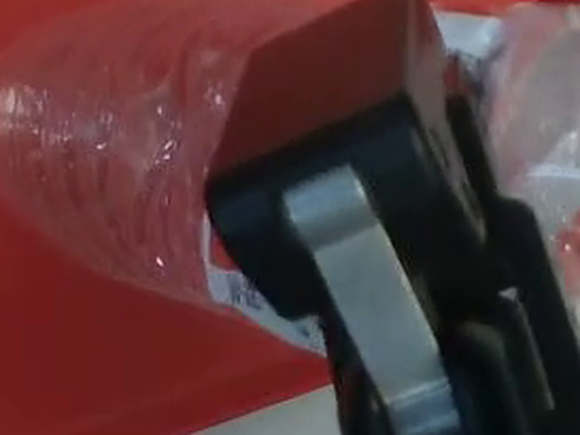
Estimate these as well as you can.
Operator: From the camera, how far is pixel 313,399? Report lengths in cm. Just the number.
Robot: 44.7
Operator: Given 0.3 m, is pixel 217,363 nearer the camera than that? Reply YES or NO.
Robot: NO
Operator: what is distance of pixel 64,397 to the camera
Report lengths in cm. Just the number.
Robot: 43.1
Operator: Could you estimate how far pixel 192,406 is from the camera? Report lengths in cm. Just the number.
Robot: 43.3
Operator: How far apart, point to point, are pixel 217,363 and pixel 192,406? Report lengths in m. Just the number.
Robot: 0.017
